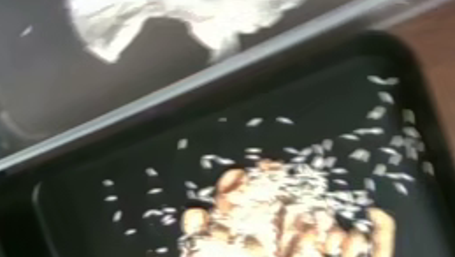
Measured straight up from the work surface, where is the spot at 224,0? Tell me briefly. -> It's 3.8 centimetres up.
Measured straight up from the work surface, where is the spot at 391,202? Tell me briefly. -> It's 0.0 centimetres up.
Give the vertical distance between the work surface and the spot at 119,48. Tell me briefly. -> Its height is 1.7 centimetres.
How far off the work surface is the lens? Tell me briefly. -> The camera is at 34.7 centimetres.
